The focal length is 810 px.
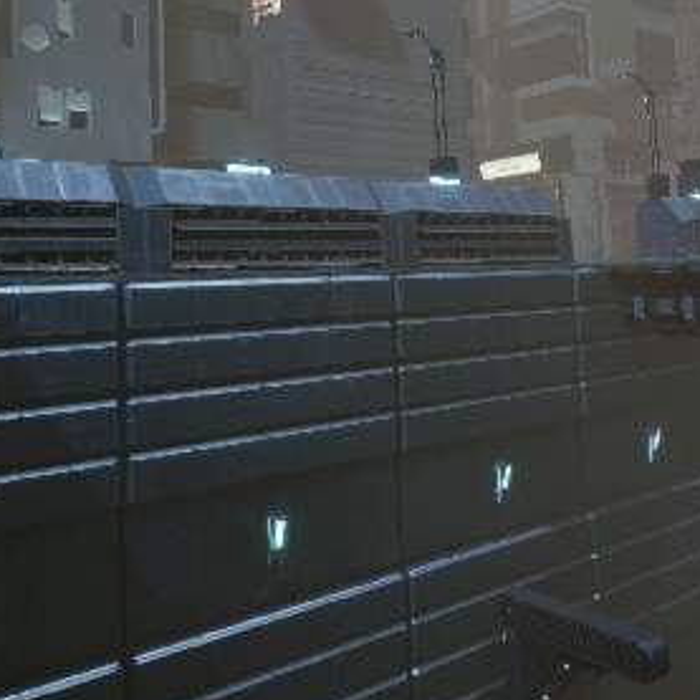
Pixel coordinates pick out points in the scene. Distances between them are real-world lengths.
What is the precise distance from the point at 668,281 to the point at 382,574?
9.91 metres

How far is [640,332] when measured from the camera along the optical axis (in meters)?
22.2

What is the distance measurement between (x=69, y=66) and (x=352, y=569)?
18.0m

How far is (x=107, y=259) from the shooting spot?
1382 cm

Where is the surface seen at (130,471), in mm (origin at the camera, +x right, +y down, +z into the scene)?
(-3652, 1872, 13738)

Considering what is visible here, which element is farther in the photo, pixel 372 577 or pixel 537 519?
pixel 537 519

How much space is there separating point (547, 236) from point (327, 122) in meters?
11.6

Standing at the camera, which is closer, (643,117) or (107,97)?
(107,97)

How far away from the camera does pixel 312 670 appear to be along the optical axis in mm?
16193

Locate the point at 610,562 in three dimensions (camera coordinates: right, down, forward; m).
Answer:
(6.38, 4.98, 21.79)

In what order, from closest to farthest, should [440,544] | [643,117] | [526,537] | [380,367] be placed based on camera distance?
[380,367], [440,544], [526,537], [643,117]

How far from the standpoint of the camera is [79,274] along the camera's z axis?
14.1 meters

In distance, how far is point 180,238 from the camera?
14.7 metres

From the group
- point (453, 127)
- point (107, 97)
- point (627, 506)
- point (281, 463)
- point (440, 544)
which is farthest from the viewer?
point (453, 127)

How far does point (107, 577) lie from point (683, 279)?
14.6 meters

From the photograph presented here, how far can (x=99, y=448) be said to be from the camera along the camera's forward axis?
13328 millimetres

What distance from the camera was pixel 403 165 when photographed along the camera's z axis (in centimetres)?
3183

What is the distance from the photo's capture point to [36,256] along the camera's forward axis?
1309 cm

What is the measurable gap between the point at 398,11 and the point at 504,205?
15329mm

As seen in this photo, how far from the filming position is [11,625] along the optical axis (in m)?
12.9

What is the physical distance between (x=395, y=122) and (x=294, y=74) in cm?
505

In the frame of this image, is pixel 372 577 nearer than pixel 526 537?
Yes

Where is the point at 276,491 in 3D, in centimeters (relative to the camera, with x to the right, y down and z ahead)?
(-141, 247, 1575)
